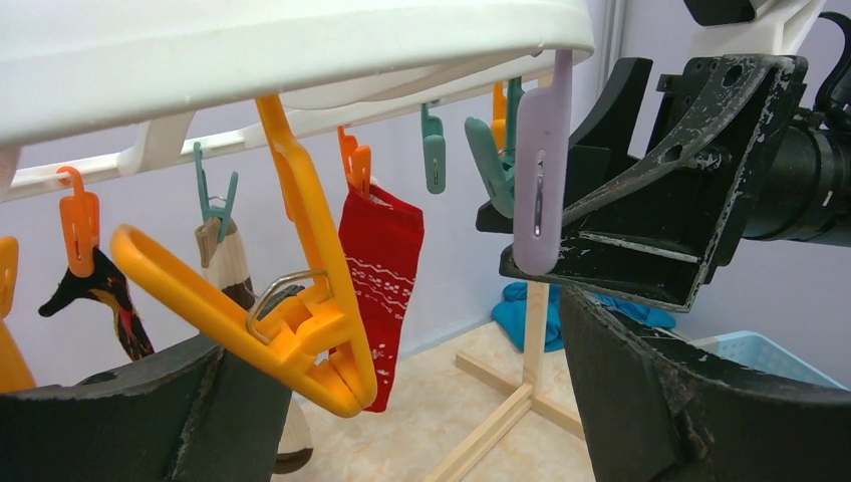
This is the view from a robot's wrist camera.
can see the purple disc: N
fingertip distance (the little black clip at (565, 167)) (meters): little black clip not found
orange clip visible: Y
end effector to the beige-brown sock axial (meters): 0.136
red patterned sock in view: Y
